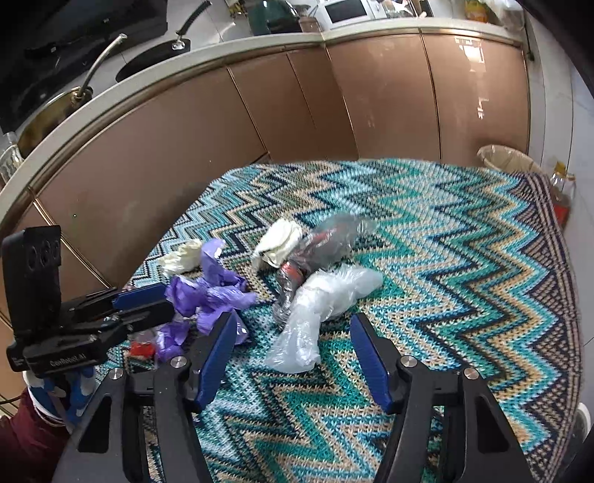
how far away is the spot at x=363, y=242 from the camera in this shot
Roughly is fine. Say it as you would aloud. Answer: Twenty-one centimetres
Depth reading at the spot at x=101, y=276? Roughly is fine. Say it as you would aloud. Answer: Thirty-six centimetres
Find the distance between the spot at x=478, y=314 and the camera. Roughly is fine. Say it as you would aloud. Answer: Twelve centimetres
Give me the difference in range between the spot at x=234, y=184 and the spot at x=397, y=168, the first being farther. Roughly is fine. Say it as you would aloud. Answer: Fourteen centimetres
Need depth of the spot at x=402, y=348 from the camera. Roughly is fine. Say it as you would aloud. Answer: Fourteen centimetres
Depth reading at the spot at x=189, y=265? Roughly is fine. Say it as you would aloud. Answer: Twenty-seven centimetres
